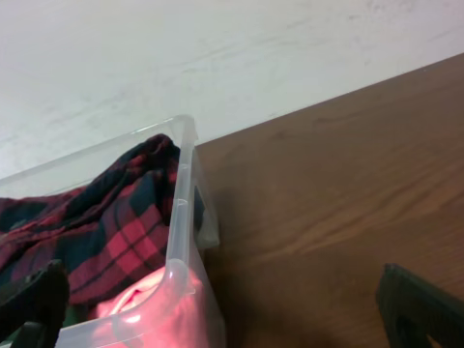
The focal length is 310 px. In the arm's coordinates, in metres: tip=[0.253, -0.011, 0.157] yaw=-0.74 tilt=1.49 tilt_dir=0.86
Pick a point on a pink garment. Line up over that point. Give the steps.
Pink garment: at (179, 333)
Going straight down, the gripper lands: below the image
Error right in the image ~ -0.055 m
Error up in the image ~ 0.043 m
Image right, in the arm's axes = (cos(yaw), sin(yaw)) = (cos(-0.74), sin(-0.74)) = (0.738, -0.674)
Image up, in the arm's axes = (-sin(yaw), cos(yaw)) = (0.674, 0.738)
Move = error right * image right + error up * image up = -0.055 * (0.738, -0.674) + 0.043 * (0.674, 0.738) = (-0.012, 0.069) m
New position = tip + move = (0.253, -0.011) + (-0.012, 0.069) = (0.241, 0.058) m
Length of the move = sqrt((-0.012)**2 + 0.069**2) = 0.070 m
Already lined up (within 0.02 m)? 0.070 >= 0.02, so no
